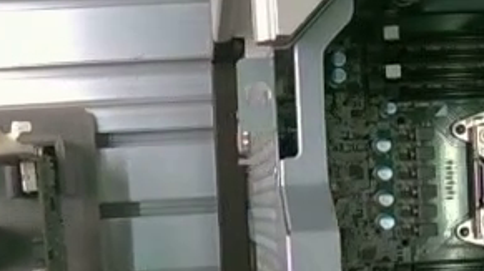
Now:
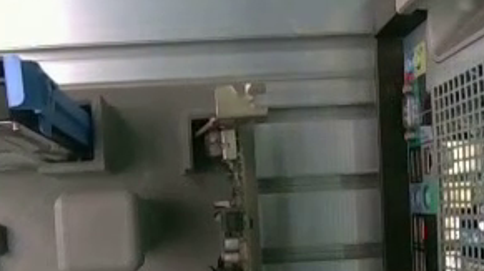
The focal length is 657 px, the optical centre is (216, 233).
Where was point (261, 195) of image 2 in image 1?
[107, 219]
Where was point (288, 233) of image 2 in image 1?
[133, 258]
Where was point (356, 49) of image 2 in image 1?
[200, 73]
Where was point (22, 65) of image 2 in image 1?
out of view
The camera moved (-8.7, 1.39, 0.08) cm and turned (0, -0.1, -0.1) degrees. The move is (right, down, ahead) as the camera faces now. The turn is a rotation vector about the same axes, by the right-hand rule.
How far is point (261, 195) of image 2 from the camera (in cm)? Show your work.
In image 1: (107, 219)
Lens distortion: small
With the camera's turn undone = (107, 219) rotated by (0, 0.1, 0.1) degrees = (108, 219)
Shift in x = 108 − 261 = -153 px
Pixels from centre = 108 − 216 = -108 px
Depth = (focal length × move right − pixels from centre × move ahead) / shift = (657 × (-8.7) − (-108) × 0.08) / (-153) = (-5715.9 − (-8.64)) / (-153) = -5707.26 / (-153) = 37.3 cm
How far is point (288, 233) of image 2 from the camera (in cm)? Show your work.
In image 1: (133, 258)
Lens distortion: small
With the camera's turn undone = (133, 258) rotated by (0, 0.1, 0.1) degrees = (134, 258)
Shift in x = 134 − 288 = -154 px
Pixels from centre = 134 − 216 = -82 px
Depth = (focal length × move right − pixels from centre × move ahead) / shift = (657 × (-8.7) − (-82) × 0.08) / (-154) = (-5715.9 − (-6.56)) / (-154) = -5709.34 / (-154) = 37.1 cm
